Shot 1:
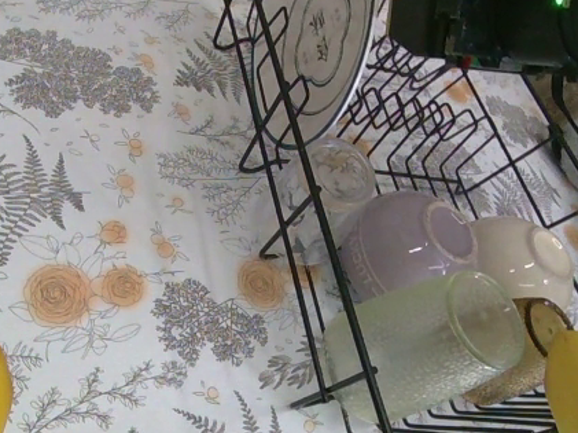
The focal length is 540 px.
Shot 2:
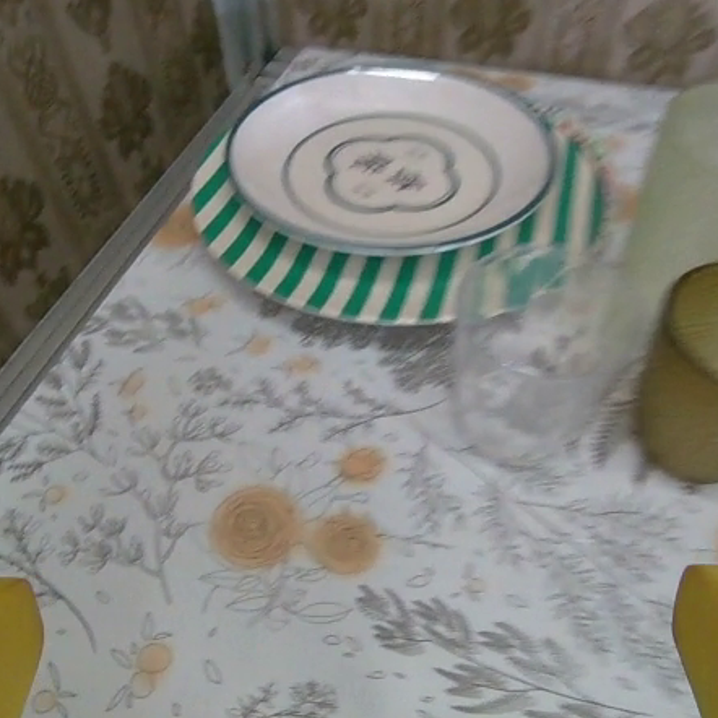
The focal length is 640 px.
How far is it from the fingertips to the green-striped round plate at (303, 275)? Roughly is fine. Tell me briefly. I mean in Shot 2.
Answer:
The fingertips are 27 centimetres from the green-striped round plate at (303, 275).
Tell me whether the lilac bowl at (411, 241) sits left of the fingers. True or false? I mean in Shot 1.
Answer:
False.
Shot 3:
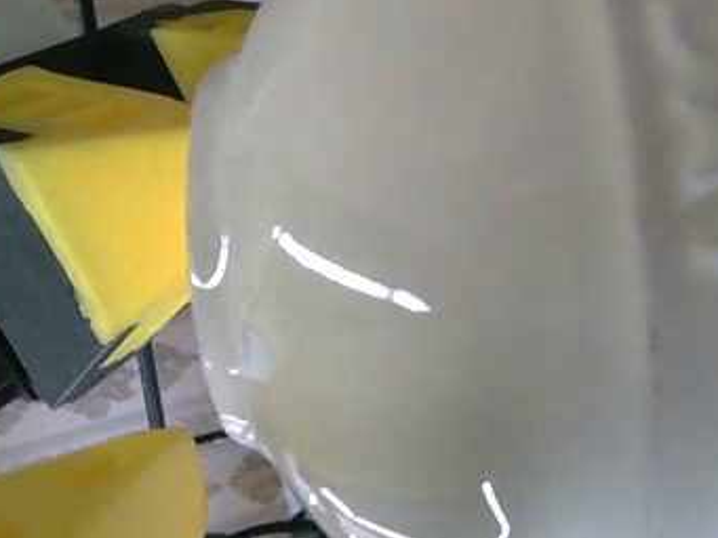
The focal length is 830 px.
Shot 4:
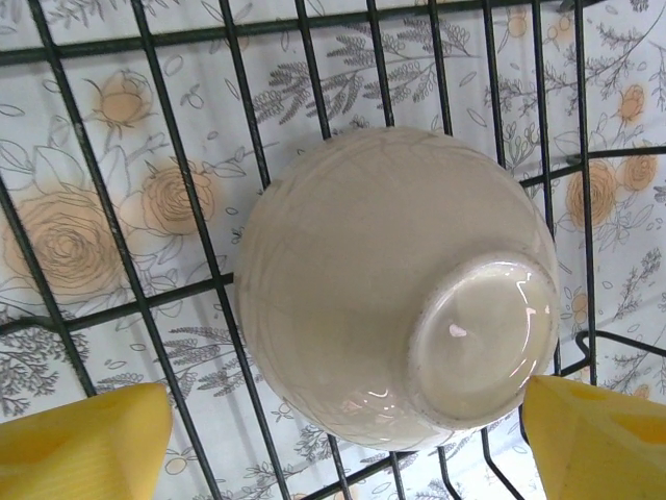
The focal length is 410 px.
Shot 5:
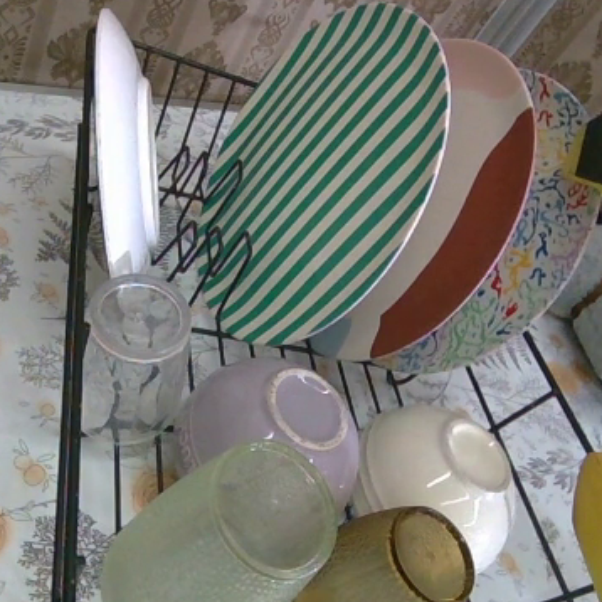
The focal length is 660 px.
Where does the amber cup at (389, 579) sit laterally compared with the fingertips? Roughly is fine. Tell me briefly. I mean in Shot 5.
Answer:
Around 7 centimetres right.
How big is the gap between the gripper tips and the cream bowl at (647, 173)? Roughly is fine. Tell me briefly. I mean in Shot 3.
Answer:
5 centimetres from the fingertips.
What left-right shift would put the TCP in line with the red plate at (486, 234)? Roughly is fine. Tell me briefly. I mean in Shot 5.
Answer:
Looks like 15 centimetres right.
